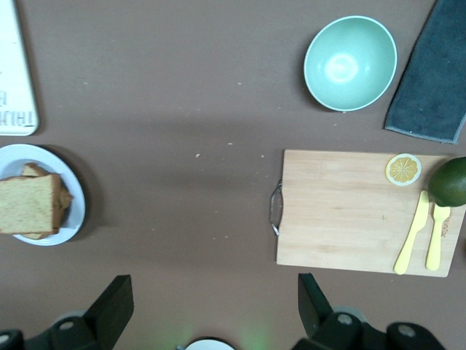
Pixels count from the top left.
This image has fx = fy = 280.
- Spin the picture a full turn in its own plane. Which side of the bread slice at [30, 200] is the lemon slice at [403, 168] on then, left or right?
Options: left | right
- right
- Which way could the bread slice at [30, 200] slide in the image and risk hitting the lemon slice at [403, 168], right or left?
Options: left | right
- right
